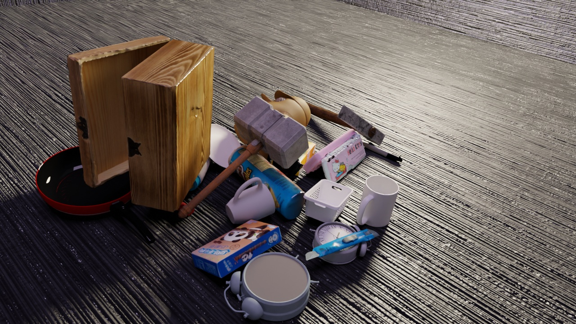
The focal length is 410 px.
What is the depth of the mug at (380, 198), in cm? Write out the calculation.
Opposite edges: (384, 176), (371, 226)
Real size across the view ≈ 11.4 cm
Apparent size = sqrt((384 - 371)^2 + (226 - 176)^2) = 52 px
Distance from the camera = focal length * real size / apparent size = 410 * 11.4 / 52 = 89.9 cm
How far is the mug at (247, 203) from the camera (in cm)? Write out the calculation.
Opposite edges: (226, 212), (270, 192)
Real size across the view ≈ 10.3 cm
Apparent size = sqrt((270 - 226)^2 + (212 - 192)^2) = 48 px
Distance from the camera = focal length * real size / apparent size = 410 * 10.3 / 48 = 88.0 cm
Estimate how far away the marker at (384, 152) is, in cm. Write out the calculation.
Opposite edges: (363, 143), (401, 161)
Real size across the view ≈ 12.3 cm
Apparent size = sqrt((401 - 363)^2 + (161 - 143)^2) = 42 px
Distance from the camera = focal length * real size / apparent size = 410 * 12.3 / 42 = 120.1 cm
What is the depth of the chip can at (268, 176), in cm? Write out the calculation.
Opposite edges: (234, 150), (301, 211)
Real size across the view ≈ 21.1 cm
Apparent size = sqrt((301 - 234)^2 + (211 - 150)^2) = 91 px
Distance from the camera = focal length * real size / apparent size = 410 * 21.1 / 91 = 95.1 cm
